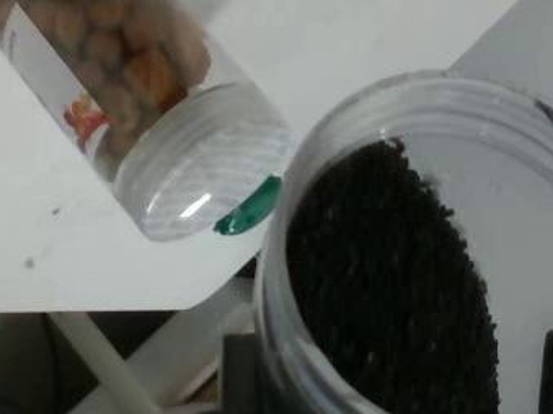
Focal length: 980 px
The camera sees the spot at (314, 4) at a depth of fifty-six centimetres.
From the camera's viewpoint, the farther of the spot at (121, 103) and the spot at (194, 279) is the spot at (194, 279).
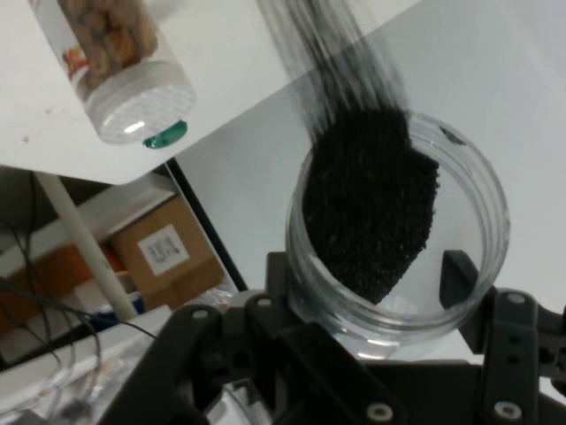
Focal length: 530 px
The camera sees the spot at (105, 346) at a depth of ninety-one centimetres.
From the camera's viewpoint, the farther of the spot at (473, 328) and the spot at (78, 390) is the spot at (78, 390).
